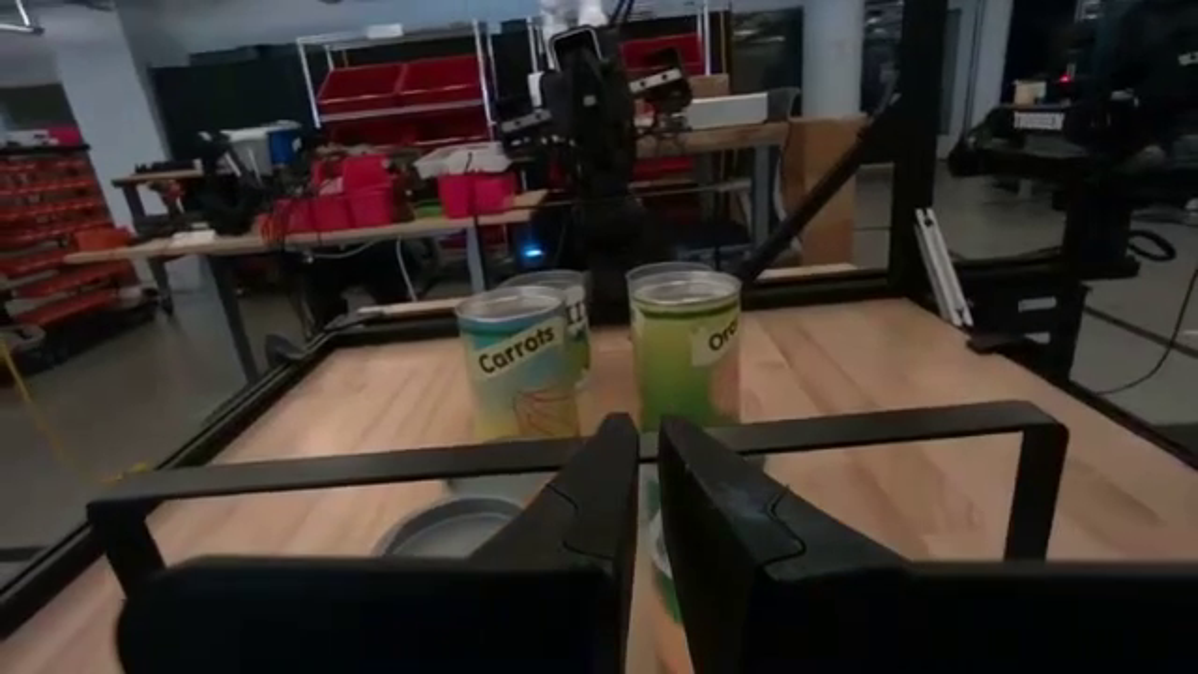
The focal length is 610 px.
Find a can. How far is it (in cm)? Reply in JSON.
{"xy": [513, 317], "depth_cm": 33.9}
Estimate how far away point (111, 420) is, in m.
2.857
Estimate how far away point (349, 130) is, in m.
4.801
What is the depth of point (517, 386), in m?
0.350
